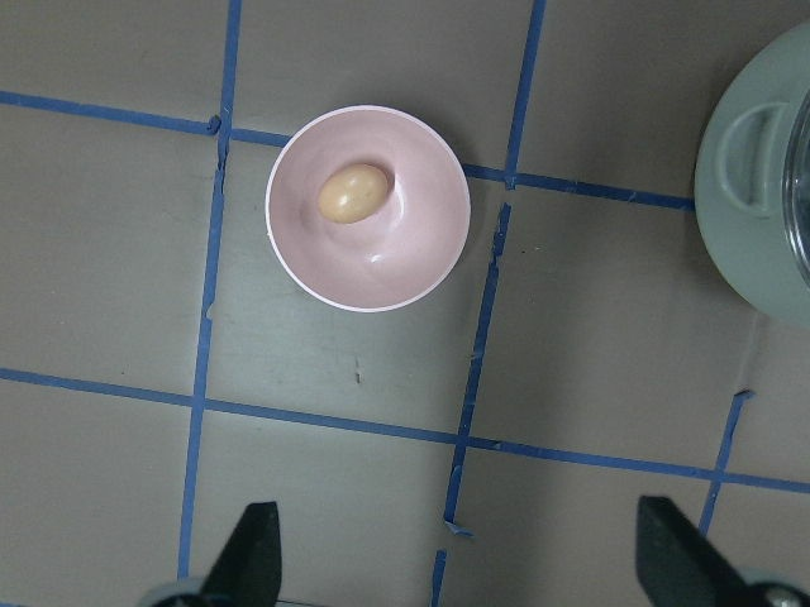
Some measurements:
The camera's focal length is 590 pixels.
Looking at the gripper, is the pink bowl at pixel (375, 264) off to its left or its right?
Left.
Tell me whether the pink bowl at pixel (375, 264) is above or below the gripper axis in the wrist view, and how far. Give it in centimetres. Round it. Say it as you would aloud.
Six centimetres up.
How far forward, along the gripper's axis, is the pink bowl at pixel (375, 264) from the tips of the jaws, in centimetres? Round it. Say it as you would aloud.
Thirty-four centimetres.
